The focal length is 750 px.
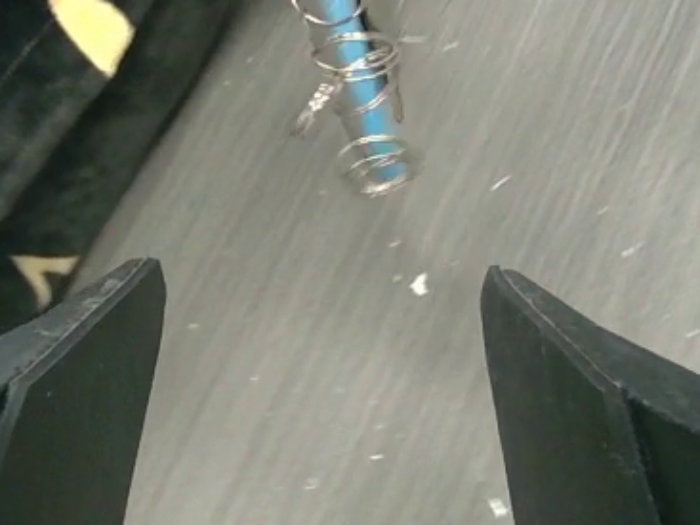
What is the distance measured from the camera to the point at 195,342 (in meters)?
0.412

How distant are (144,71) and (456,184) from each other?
19.4 centimetres

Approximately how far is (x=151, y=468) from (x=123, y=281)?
290mm

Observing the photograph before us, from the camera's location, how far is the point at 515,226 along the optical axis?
14.26 inches

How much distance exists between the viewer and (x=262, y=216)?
42.6cm

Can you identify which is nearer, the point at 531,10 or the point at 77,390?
the point at 77,390

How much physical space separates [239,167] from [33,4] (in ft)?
0.477

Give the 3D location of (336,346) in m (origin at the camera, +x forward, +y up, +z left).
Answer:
(0.377, -0.041, 0.007)

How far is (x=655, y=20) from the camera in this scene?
1.225 feet

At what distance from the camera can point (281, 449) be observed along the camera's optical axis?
36.8 cm

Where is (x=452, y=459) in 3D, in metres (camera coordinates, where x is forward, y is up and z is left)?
(0.334, -0.084, -0.044)

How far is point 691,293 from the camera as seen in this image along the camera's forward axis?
1.047 ft

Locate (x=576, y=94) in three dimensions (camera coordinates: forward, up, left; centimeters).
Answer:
(37.5, 8.5, -11.5)

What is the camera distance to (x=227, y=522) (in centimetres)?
36.5

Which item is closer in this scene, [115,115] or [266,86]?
[115,115]

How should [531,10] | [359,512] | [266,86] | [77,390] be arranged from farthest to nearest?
[266,86], [531,10], [359,512], [77,390]

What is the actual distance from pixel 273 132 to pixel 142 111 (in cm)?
8.0

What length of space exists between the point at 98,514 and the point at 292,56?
0.390 metres

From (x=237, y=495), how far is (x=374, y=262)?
5.16 inches

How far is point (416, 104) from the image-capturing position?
413mm

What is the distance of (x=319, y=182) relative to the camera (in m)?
0.419

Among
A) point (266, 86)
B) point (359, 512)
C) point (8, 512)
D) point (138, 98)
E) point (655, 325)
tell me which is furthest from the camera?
point (266, 86)

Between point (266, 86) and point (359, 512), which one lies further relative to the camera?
point (266, 86)
